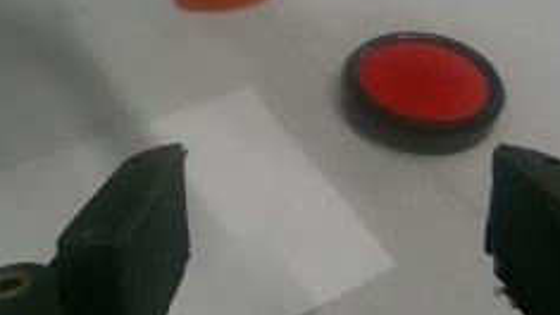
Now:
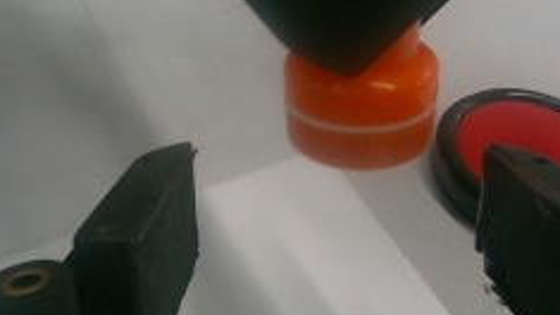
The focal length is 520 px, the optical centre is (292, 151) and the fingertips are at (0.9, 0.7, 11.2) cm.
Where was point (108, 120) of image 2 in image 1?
[72, 78]
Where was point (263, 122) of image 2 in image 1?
[202, 72]
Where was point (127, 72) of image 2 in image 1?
[88, 40]
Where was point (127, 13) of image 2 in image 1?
out of view
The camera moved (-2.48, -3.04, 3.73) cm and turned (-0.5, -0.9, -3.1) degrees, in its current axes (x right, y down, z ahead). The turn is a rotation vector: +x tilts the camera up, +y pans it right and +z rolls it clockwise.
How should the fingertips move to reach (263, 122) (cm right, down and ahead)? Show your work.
Same point in image 1: (202, 72)
Lens distortion: small
Without the rotation = (202, 72) rotated by (0.5, 0.9, 3.1) degrees = (215, 63)
Shift in y = 63 - 122 = -59 px
Pixels from centre = 63 - 151 = -88 px
Depth = (focal length * move down - pixels from centre * move ahead) / shift = (520 * (-3.04) - (-88) * 3.73) / (-59) = (-1580.8 - (-328.24)) / (-59) = -1252.56 / (-59) = 21.2 cm
Right of the camera = (x - centre x) * depth / focal length = (263 - 292) * 21.2 / 520 = -1.2 cm
Down from the camera = (y - centre y) * depth / focal length = (122 - 151) * 21.2 / 520 = -1.2 cm
Offset = (right, down, depth) - fingertips = (-1.2, -1.2, 21.2) - (0.9, 0.7, 11.2) = (-2.1, -1.9, 10.0) cm
Is that point where the fingertips would close? no
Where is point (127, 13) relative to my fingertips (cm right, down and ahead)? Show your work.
Same point in image 1: out of view, so can't triangulate
Depth ≈ 25.1 cm
Right of the camera = (x - centre x) * depth / focal length = (127 - 292) * 25.1 / 520 = -8.0 cm
Down from the camera = (y - centre y) * depth / focal length = (13 - 151) * 25.1 / 520 = -6.7 cm
Offset = (right, down, depth) - fingertips = (-8.0, -6.7, 25.1) - (0.9, 0.7, 11.2) = (-8.9, -7.4, 13.9) cm
Is that point where the fingertips would close? no
